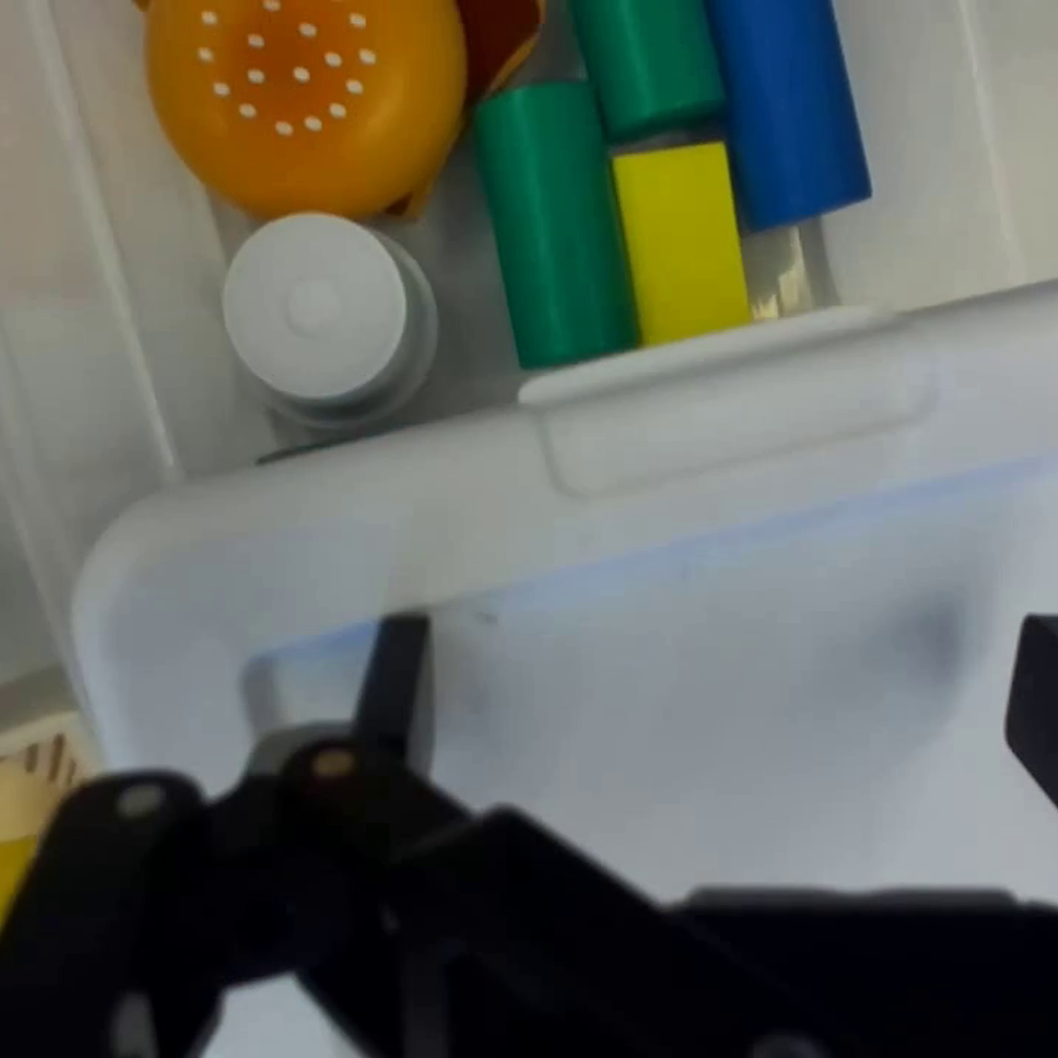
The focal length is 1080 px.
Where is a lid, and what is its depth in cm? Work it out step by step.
Pixel: (313, 281)
Opposite edges: (315, 215), (315, 401)
Size in pixels = 401 - 215 = 186 px
Real size ≈ 3.5 cm
Distance = focal length * real size / size in pixels = 1080 * 3.5 / 186 = 20.3 cm
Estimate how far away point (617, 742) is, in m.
0.16
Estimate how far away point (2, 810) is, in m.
0.27
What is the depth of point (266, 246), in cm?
20.2
